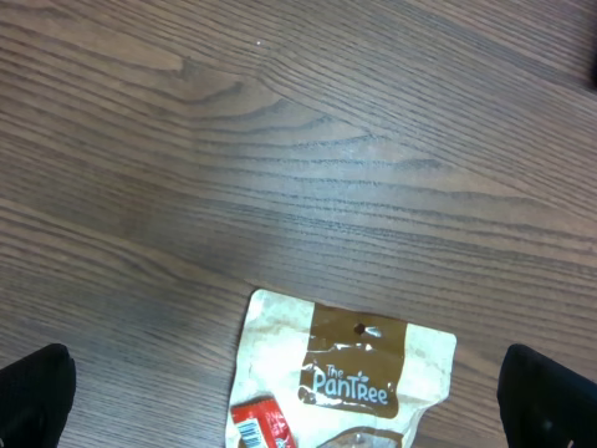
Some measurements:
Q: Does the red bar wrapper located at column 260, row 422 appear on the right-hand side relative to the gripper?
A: No
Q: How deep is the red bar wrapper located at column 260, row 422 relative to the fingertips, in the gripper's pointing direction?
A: About 12 cm
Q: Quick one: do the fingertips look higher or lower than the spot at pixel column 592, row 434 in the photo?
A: Higher
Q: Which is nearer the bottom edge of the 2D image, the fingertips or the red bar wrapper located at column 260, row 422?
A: The red bar wrapper located at column 260, row 422
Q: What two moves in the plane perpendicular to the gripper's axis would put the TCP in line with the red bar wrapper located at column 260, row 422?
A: Left 1 cm / down 18 cm
